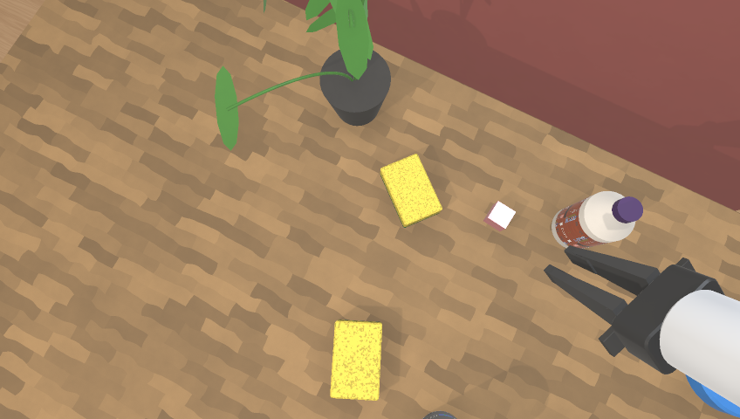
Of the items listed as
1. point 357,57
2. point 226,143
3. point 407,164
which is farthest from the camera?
point 407,164

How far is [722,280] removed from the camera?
67.2cm

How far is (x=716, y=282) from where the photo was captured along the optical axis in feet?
1.068

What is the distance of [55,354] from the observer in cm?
66.1

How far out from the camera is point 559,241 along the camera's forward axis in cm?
67.7

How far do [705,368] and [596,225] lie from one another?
0.302m

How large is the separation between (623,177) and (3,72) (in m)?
1.006

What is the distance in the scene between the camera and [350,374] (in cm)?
61.7

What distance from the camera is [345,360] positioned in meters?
0.620

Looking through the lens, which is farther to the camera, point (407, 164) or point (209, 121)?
point (209, 121)

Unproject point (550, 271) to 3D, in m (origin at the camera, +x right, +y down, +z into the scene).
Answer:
(0.178, 0.062, 0.451)

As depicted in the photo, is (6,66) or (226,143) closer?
(226,143)

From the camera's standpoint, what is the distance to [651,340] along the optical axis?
32.1cm

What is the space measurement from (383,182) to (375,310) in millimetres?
193

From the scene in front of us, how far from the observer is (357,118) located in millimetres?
667

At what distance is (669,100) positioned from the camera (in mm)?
789

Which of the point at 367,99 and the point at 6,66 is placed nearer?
the point at 367,99

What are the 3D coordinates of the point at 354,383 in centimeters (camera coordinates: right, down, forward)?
(-2.1, 23.5, 61.5)

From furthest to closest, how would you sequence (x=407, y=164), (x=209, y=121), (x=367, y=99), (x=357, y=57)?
(x=209, y=121) → (x=407, y=164) → (x=367, y=99) → (x=357, y=57)

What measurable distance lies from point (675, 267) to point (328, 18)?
1.470ft

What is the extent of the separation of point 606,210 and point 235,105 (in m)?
0.466

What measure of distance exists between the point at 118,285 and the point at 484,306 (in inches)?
21.44

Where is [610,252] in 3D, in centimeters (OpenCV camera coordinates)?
(36.0, 6.5, 68.1)
